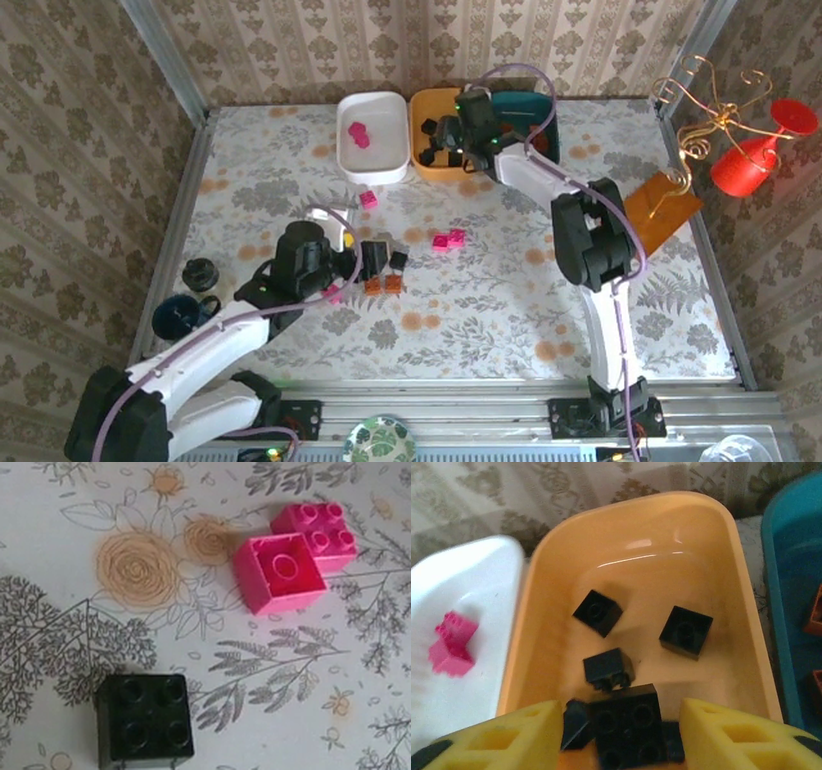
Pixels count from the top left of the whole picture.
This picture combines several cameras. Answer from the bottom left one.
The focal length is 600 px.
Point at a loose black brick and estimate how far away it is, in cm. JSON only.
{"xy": [144, 717], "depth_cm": 21.9}
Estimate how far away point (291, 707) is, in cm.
26.4
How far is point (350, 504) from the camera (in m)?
0.344
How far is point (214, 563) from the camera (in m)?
0.289
